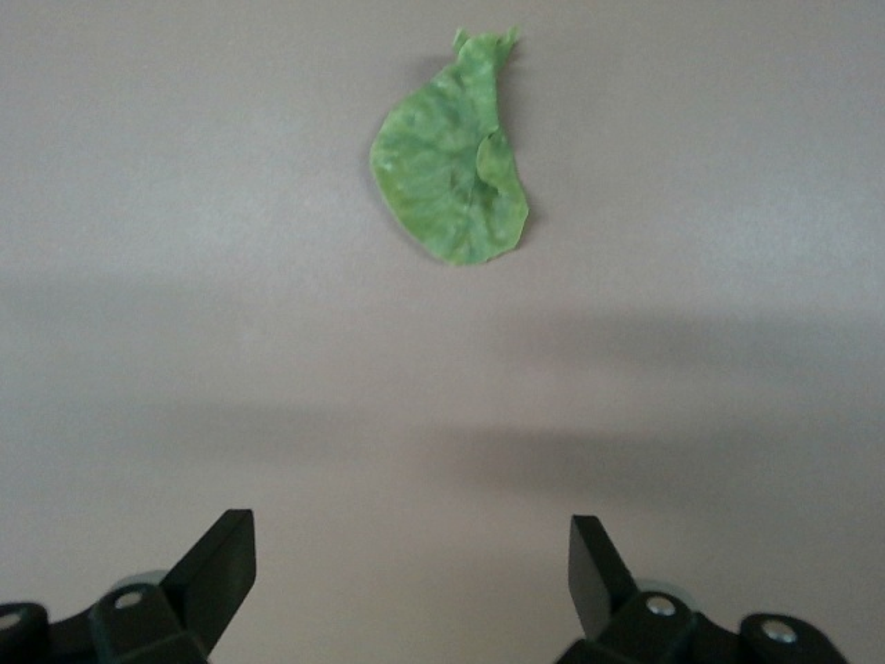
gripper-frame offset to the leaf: 1.3 cm right / 13.9 cm up / 14.6 cm forward.
